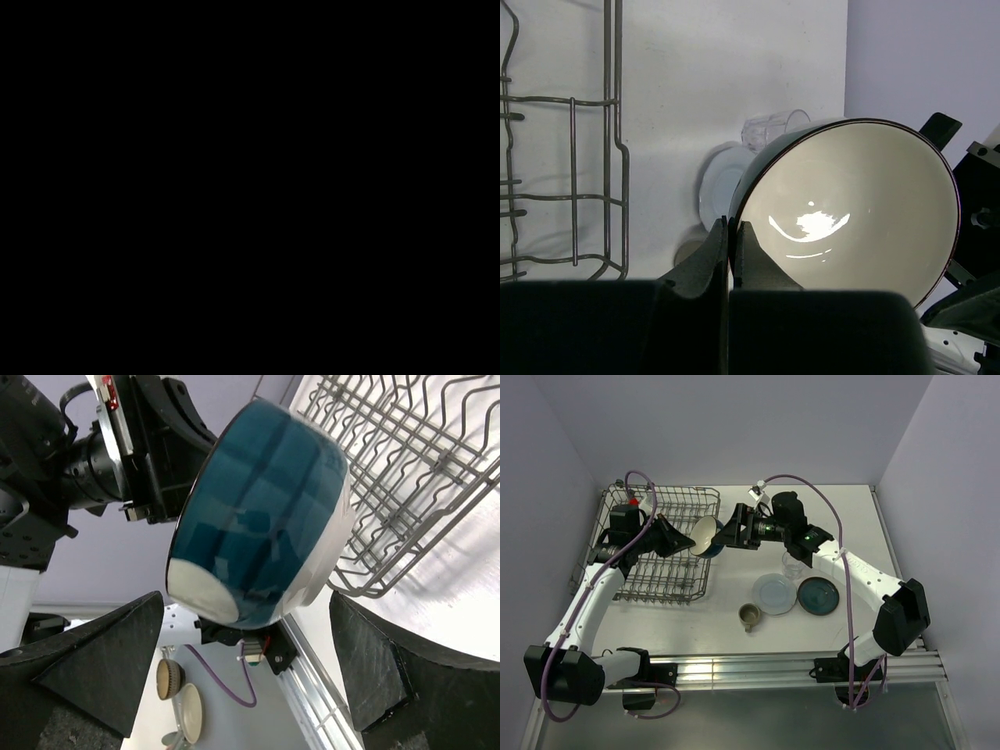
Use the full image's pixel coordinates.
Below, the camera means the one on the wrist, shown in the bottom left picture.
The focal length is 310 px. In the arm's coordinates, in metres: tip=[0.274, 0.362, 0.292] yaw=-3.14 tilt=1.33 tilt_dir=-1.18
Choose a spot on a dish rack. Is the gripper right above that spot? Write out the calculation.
Dish rack: at (406, 469)
Going straight down, the gripper lands at: (489, 618)
Gap right in the image ≈ -0.058 m
Gap up in the image ≈ 0.187 m
Image right, in the arm's axes = (cos(yaw), sin(yaw)) = (cos(-3.14), sin(-3.14)) = (-1.000, -0.002)
Image up, in the arm's axes = (-sin(yaw), cos(yaw)) = (0.002, -1.000)
Move = gap right · image right + gap up · image up = -0.058 · (-1.000, -0.002) + 0.187 · (0.002, -1.000) = (0.058, -0.187) m
Goal = tip + move = (0.274, 0.362) + (0.058, -0.187) = (0.332, 0.175) m
Length of the move = √(0.058² + (-0.187)²) = 0.196 m
Lined up (within 0.02 m)? 0.196 ≥ 0.02, so no
